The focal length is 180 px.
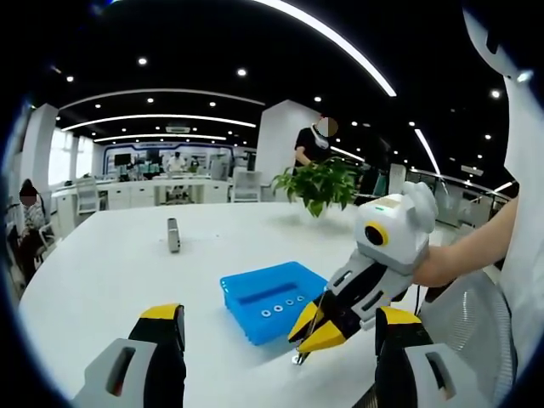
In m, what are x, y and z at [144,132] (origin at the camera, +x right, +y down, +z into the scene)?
(-4.240, -2.749, 3.810)

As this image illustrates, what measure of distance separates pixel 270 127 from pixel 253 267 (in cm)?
356.1

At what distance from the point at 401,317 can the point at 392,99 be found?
11.488ft

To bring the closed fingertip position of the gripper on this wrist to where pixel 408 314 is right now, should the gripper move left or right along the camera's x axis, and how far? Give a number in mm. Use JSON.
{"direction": "right", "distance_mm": 72}

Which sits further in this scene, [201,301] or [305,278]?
[305,278]

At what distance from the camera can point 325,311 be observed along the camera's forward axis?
162mm

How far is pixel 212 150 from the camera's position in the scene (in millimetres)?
4734

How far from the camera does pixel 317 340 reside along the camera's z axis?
5.36 inches

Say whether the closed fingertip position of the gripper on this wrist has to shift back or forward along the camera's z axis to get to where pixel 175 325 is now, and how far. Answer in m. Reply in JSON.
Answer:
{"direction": "back", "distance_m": 0.045}

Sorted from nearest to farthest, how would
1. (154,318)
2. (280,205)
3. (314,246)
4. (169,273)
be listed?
(154,318), (169,273), (314,246), (280,205)

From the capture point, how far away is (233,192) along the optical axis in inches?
112.71

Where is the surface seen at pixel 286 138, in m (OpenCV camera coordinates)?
(0.068, -1.497, 2.993)

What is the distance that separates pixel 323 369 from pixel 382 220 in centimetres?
20.2

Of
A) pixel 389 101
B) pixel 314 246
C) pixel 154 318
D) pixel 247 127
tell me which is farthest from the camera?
pixel 247 127

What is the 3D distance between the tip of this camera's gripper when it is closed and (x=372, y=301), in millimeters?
86

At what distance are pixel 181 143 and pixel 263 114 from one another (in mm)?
2709

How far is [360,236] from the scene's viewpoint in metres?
0.17

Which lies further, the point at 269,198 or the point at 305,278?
the point at 269,198

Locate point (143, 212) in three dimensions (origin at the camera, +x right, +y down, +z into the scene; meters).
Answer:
(-0.735, -0.048, 0.739)

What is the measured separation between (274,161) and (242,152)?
7.148ft

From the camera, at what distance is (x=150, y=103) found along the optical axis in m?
2.73

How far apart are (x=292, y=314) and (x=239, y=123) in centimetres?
532.0

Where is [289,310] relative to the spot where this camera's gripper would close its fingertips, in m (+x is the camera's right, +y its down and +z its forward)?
(0.009, 0.098, 0.171)

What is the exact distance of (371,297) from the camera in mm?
144

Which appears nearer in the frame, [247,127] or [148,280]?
[148,280]

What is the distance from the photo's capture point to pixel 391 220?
0.13 meters

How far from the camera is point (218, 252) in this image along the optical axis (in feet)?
1.57
